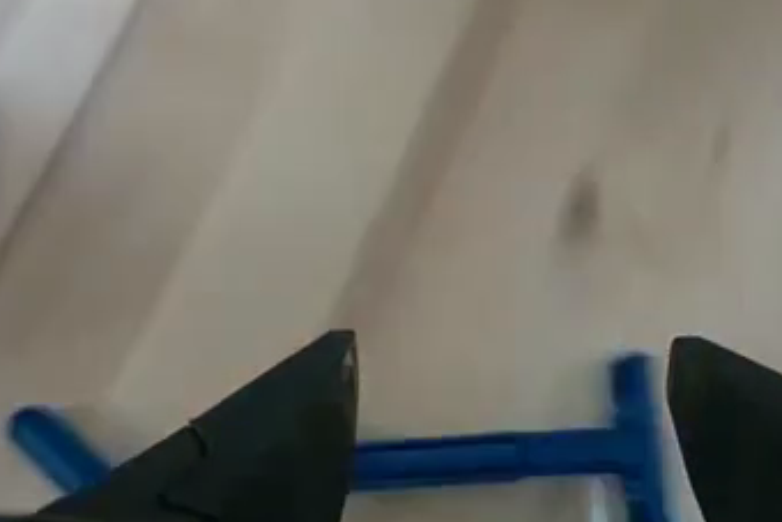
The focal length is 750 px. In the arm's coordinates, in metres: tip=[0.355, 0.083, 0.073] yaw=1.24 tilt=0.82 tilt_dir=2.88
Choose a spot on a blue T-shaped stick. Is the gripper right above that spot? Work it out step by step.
Blue T-shaped stick: pixel (488, 454)
Where the gripper would land: (514, 440)
Offset right in the image ≈ -0.005 m
Offset up in the image ≈ -0.003 m
Image right, in the arm's axes = (cos(yaw), sin(yaw)) = (cos(1.24), sin(1.24)) = (0.325, 0.946)
Image up, in the arm's axes = (-sin(yaw), cos(yaw)) = (-0.946, 0.325)
Move = offset right * image right + offset up * image up = -0.005 * (0.325, 0.946) + (-0.003) * (-0.946, 0.325) = (0.001, -0.006) m
Goal = tip + move = (0.355, 0.083) + (0.001, -0.006) = (0.356, 0.077) m
Distance to move = sqrt(0.001^2 + (-0.006)^2) = 0.006 m
Lined up (within 0.02 m)? 0.006 < 0.02, so yes
